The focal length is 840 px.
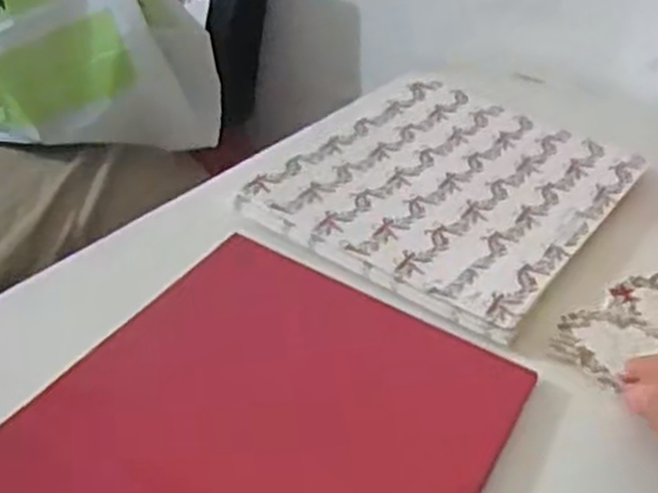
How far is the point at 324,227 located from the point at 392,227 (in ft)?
0.138

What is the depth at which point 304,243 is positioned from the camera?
1.580ft

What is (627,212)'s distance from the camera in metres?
0.586

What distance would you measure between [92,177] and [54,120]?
0.061 metres

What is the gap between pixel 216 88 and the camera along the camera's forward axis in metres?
0.814

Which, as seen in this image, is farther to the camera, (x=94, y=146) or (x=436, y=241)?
(x=94, y=146)

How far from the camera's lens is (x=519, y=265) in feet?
1.649

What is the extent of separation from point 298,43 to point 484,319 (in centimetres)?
52.7

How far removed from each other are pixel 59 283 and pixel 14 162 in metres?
0.330

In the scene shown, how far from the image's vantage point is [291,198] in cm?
51.1

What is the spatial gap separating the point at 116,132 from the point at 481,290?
15.84 inches

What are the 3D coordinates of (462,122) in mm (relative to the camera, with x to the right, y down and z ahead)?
(95, -91, 645)

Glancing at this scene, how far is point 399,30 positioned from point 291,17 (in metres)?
0.115

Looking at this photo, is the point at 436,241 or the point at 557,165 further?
the point at 557,165

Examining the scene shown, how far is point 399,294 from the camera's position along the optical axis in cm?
46.4

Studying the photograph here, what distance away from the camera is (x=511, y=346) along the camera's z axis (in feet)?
1.483

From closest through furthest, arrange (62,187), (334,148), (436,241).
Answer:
(436,241)
(334,148)
(62,187)

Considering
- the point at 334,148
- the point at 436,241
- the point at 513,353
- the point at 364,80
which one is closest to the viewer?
the point at 513,353

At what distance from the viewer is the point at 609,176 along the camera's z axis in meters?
0.614

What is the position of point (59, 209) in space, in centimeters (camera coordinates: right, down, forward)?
(-22.5, -3.1, 68.1)

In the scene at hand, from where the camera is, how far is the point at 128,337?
413mm

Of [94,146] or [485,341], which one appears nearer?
[485,341]

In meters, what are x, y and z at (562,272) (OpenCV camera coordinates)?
(0.130, 0.014, 0.512)
